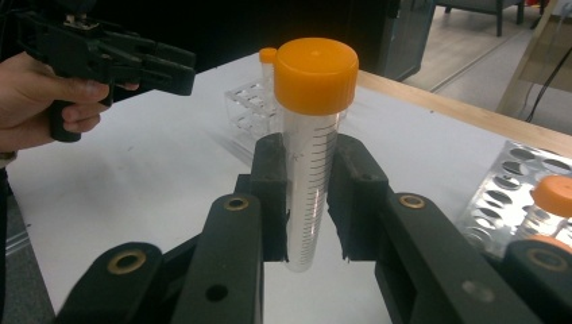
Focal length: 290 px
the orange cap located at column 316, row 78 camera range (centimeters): 6
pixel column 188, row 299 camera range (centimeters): 5
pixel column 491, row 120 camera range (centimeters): 46
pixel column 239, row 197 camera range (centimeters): 7
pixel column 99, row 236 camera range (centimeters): 29
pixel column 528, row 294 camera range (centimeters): 5
